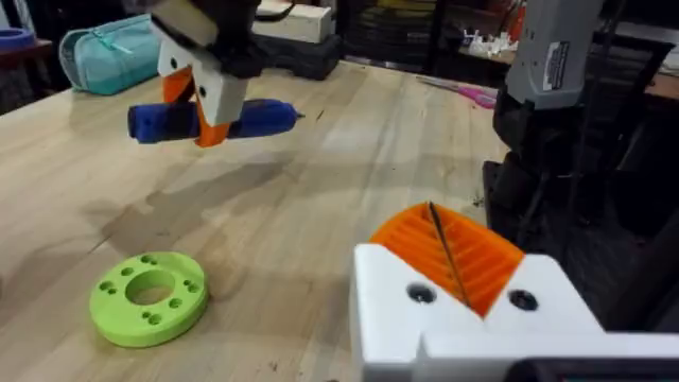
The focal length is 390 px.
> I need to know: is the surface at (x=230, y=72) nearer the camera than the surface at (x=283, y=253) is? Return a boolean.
True
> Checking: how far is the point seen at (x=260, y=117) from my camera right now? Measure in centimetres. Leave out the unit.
46.3
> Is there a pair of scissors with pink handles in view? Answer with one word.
Yes
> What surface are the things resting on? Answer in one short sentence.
They are resting on a light wooden tabletop.
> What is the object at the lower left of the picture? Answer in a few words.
A green ring with small holes
